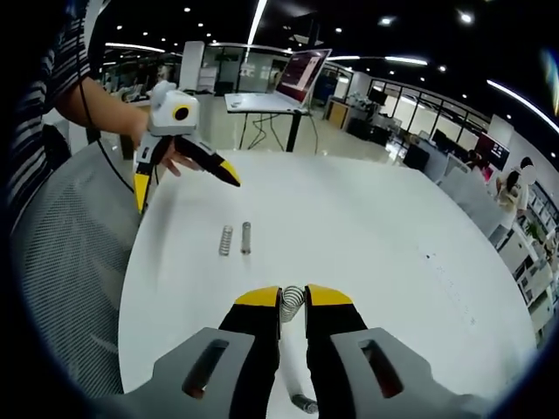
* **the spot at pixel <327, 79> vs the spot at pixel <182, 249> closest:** The spot at pixel <182, 249>
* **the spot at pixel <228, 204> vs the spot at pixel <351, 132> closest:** The spot at pixel <228, 204>
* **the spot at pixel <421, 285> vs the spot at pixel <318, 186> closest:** The spot at pixel <421, 285>
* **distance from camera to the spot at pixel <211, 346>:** 0.049 m
